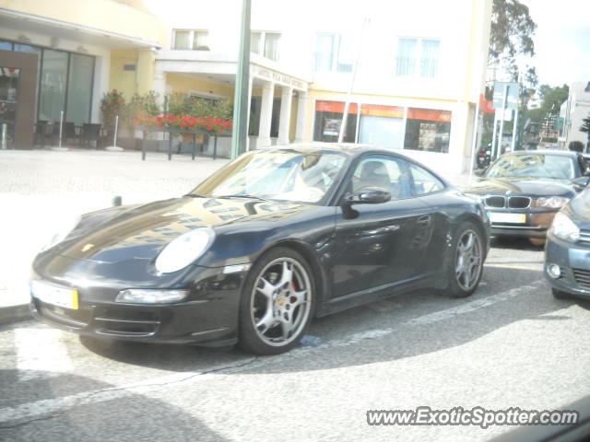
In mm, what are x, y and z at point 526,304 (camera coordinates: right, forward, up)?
(2027, 6148, -729)

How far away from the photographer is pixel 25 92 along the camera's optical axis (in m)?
21.5

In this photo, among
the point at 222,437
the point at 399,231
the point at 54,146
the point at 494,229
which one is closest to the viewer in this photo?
the point at 222,437

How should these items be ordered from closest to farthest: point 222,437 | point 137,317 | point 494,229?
point 222,437
point 137,317
point 494,229

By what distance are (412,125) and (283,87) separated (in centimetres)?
662

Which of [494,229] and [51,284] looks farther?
[494,229]

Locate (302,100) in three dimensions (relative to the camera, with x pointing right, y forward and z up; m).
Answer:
(0.40, 35.62, 6.09)

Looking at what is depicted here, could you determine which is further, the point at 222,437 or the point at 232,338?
the point at 232,338

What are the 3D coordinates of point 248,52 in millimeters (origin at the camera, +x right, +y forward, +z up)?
(-599, 9055, 2166)

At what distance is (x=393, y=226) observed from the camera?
17.4 ft

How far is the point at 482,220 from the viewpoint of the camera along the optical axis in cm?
648

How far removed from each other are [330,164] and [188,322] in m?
1.89

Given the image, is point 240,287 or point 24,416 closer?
point 24,416

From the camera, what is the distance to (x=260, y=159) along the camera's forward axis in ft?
18.4

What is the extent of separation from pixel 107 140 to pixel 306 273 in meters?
25.0

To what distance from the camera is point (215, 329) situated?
3.99m

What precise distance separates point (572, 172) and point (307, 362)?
7932mm

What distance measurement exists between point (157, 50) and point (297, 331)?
26451 millimetres

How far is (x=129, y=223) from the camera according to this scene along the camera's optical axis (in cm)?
461

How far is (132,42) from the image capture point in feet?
91.2

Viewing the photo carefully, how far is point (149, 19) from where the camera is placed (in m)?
30.2

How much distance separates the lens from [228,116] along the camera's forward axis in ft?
86.8

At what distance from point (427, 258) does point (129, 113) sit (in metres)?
24.5
